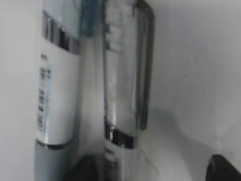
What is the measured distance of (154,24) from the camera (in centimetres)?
9.9

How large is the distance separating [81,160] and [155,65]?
0.042 metres

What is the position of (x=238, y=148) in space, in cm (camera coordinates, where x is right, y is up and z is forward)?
(4.5, -2.2, 11.8)

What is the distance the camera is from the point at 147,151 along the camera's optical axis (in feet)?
0.387

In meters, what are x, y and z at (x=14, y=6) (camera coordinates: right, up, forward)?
(-0.032, 0.025, 0.101)

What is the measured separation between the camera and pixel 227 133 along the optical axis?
115mm

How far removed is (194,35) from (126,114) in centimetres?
3.4

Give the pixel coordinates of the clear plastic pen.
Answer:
(120, 149)

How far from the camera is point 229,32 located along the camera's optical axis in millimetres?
102

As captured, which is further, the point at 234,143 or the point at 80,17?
the point at 234,143

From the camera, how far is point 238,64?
10.6 centimetres

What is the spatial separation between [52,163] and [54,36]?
0.138ft

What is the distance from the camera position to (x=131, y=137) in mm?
105

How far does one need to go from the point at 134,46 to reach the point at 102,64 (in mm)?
12

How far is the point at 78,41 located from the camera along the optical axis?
0.097 metres

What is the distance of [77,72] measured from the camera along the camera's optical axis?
0.101 m
